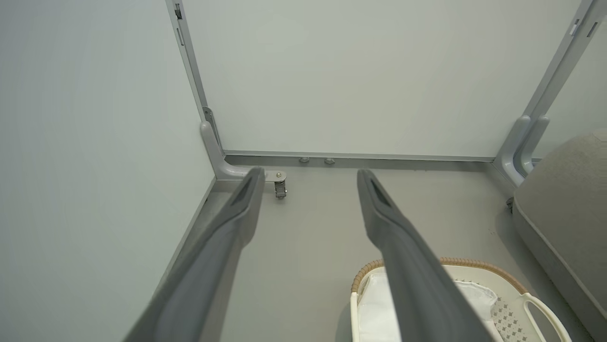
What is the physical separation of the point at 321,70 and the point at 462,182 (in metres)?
0.607

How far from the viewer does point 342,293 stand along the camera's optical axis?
1.668 feet

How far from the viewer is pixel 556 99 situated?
64.8cm

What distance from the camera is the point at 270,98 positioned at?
67.4 cm

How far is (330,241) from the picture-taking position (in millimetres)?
610

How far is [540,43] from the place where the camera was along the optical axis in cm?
55.8

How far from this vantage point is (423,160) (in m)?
0.795

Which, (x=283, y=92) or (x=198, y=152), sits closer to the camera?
(x=198, y=152)

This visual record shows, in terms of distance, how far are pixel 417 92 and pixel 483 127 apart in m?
0.260

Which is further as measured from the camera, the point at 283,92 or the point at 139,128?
the point at 283,92

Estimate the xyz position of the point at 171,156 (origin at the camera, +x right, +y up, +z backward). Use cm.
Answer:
(-27.5, 1.2, -47.4)

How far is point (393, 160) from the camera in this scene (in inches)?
34.47

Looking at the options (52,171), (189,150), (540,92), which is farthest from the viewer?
(540,92)

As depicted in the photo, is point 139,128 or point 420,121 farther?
point 420,121

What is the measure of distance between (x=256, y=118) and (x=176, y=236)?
0.392 meters

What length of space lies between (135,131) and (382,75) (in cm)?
57.9

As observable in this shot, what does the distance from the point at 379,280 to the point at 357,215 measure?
0.273 meters

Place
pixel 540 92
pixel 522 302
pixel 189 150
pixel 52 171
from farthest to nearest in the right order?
1. pixel 540 92
2. pixel 189 150
3. pixel 522 302
4. pixel 52 171

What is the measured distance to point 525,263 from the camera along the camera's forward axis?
55.1 cm

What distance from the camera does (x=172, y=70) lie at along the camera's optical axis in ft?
1.522

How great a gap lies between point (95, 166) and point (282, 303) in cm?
42.5

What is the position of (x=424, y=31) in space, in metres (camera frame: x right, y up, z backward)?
(0.292, 0.321, -0.556)

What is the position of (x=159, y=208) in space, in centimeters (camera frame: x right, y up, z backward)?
(-27.9, -8.8, -43.7)
